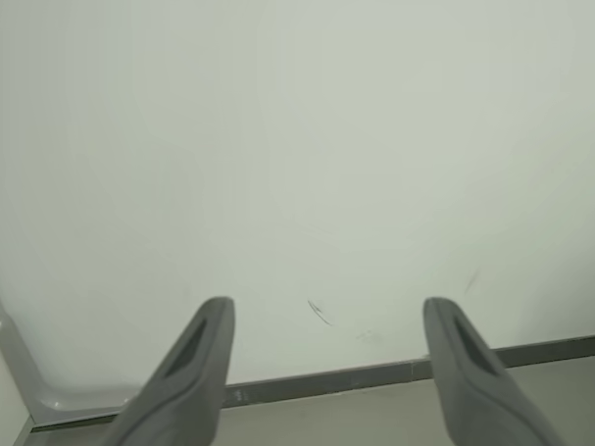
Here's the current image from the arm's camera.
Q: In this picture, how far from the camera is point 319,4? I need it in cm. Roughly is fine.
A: 62 cm or so.
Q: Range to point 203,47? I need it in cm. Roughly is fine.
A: Maybe 64 cm.
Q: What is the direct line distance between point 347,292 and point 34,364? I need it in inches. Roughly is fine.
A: Straight line: 20 in.
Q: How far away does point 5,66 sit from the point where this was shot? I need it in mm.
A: I'd estimate 639 mm.
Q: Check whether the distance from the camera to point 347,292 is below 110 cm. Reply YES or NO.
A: YES
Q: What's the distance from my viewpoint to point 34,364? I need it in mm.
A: Around 791 mm.
